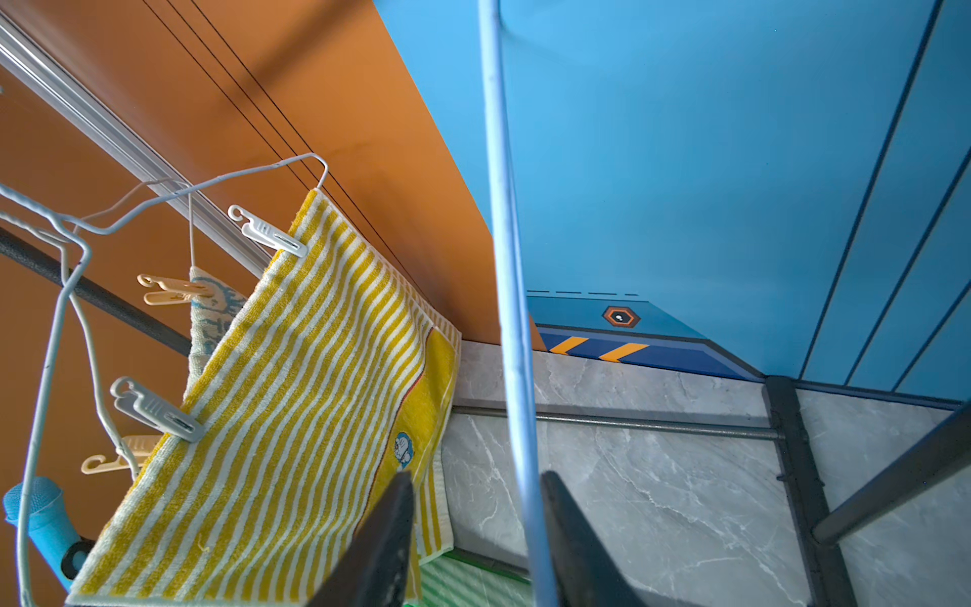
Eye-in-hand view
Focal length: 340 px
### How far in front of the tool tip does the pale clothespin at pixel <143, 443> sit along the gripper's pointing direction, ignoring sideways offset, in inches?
5.0 inches

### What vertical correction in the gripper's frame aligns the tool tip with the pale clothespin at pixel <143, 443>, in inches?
down 5.1 inches

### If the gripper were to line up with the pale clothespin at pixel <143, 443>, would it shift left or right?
left

